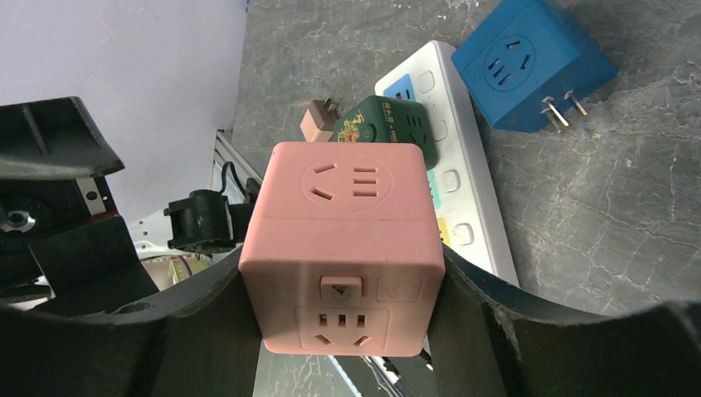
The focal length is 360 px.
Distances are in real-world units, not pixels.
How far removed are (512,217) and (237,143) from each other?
56.4cm

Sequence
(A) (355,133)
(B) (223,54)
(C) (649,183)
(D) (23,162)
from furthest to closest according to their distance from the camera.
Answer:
(B) (223,54)
(A) (355,133)
(C) (649,183)
(D) (23,162)

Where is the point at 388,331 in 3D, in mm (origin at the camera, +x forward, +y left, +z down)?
(118, -13, 44)

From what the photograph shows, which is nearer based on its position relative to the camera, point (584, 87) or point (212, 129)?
point (584, 87)

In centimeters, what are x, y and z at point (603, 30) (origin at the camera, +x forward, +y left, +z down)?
(21.7, -15.6, -10.4)

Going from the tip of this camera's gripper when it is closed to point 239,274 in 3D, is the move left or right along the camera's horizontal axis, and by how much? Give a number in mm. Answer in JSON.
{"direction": "left", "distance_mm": 30}

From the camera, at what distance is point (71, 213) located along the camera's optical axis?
0.23 meters

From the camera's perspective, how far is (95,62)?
2.006 feet

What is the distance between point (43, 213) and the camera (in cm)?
21.7

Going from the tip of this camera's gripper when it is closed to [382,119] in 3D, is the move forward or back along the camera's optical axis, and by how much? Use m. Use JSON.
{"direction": "forward", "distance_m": 0.105}

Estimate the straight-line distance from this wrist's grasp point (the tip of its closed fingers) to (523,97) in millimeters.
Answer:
133

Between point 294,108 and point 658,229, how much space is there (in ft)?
1.42

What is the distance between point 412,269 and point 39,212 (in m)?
0.24

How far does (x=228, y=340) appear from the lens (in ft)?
0.30

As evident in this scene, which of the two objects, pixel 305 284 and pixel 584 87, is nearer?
pixel 305 284

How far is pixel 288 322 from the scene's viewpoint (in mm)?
115

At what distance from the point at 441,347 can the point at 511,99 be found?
0.15 metres

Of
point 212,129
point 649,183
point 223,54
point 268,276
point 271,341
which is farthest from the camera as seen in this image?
point 212,129

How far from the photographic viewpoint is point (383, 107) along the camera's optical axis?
25.6cm

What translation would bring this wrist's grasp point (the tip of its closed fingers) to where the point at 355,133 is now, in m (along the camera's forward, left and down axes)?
(0.122, -0.007, -0.067)

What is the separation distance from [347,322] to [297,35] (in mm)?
478

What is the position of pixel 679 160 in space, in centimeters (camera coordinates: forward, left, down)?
(19.3, -18.0, -2.1)

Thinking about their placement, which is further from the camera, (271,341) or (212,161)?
(212,161)

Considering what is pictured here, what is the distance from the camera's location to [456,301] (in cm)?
9.6

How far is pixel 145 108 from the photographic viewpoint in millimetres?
688

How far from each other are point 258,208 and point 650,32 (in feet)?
0.78

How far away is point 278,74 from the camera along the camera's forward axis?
21.75 inches
